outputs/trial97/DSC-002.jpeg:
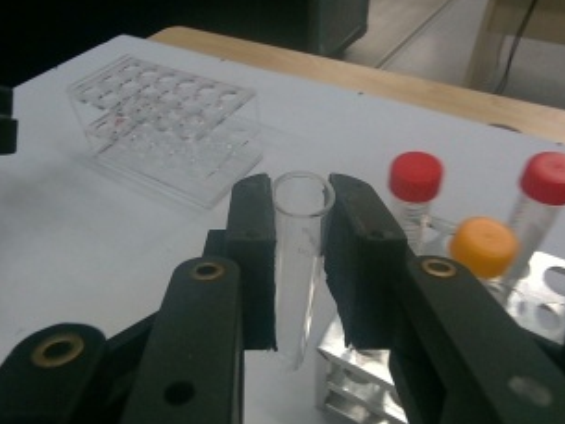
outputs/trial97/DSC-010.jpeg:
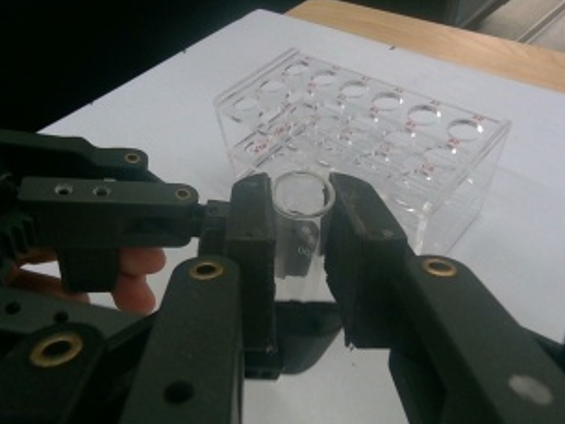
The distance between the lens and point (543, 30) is 68 inches.
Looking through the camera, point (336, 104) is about 10 inches away.
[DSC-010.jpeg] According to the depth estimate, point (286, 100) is 10 inches from the camera.
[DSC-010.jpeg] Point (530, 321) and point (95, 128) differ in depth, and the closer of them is point (530, 321).
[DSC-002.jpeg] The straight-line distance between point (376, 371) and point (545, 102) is 75 inches.
